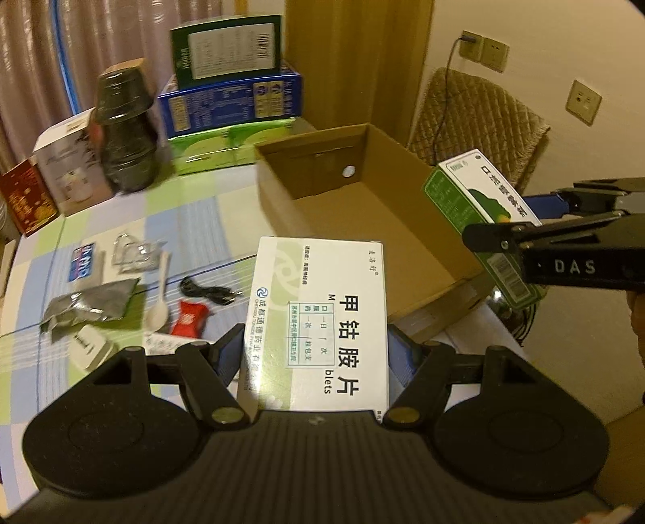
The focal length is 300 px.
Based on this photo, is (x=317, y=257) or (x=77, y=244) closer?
(x=317, y=257)

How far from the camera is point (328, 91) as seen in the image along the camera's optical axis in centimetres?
78.1

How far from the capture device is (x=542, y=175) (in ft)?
2.061

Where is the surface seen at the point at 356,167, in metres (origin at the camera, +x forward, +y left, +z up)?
(0.554, -0.077, 0.170)

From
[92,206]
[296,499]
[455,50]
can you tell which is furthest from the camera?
[455,50]

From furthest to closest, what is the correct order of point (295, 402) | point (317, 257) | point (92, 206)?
1. point (92, 206)
2. point (317, 257)
3. point (295, 402)

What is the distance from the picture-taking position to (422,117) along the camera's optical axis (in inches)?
34.19

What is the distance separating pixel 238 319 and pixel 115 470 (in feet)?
1.155

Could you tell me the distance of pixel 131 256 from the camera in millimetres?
405

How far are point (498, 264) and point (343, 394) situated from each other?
5.21 inches

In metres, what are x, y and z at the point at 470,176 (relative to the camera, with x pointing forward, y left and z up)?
(0.186, -0.108, 0.056)

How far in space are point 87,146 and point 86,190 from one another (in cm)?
10.1

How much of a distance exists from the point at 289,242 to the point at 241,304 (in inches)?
10.01

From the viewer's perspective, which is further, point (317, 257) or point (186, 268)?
point (186, 268)

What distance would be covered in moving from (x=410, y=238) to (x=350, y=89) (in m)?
0.572

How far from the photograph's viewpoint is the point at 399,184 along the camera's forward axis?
480mm

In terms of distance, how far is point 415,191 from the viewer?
44.9cm

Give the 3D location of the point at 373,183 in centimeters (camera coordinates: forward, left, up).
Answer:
(55.1, -10.8, 13.8)

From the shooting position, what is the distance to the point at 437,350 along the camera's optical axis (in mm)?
93

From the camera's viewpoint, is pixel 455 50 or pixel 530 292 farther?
pixel 455 50

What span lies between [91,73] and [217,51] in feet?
3.762

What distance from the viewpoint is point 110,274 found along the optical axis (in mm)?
409

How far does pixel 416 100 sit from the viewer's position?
941mm
